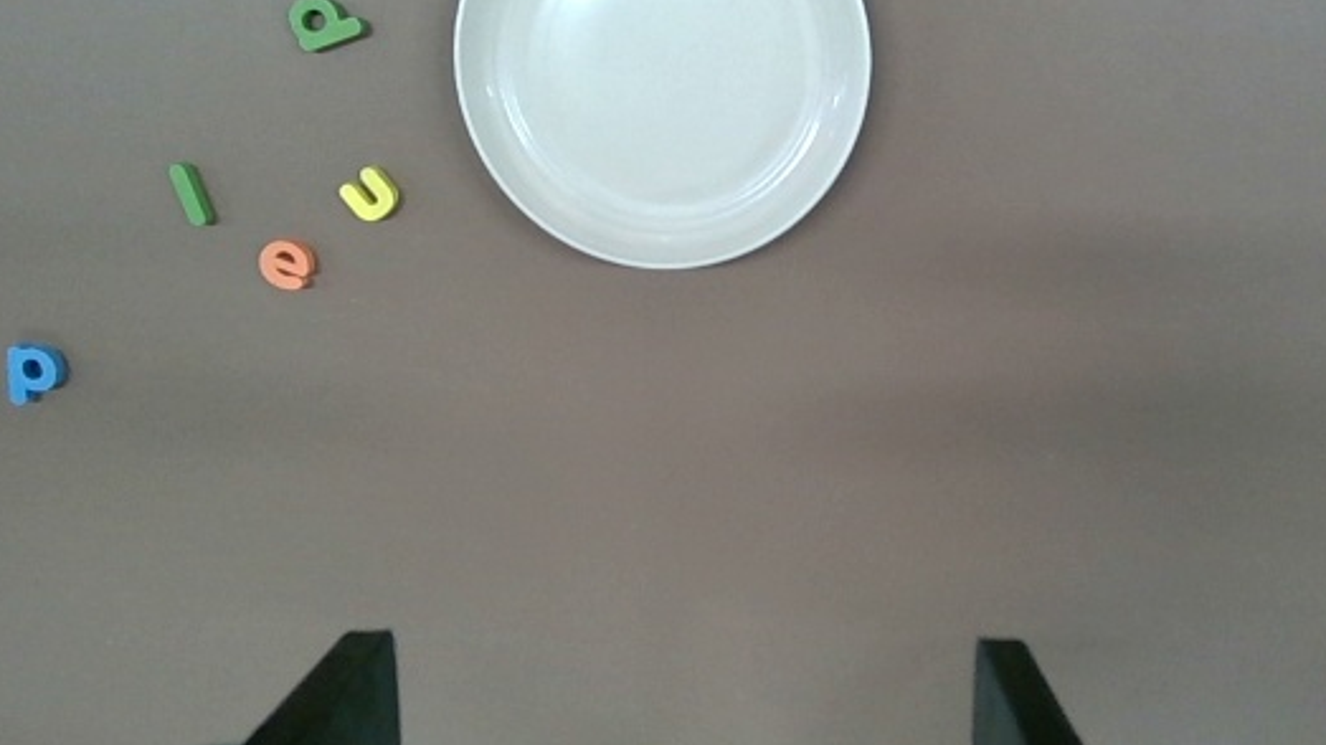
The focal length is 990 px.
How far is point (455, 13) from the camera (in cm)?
48.4
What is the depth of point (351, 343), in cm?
53.0
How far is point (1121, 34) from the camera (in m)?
0.493
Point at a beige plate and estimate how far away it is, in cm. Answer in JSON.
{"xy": [660, 57], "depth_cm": 48.8}
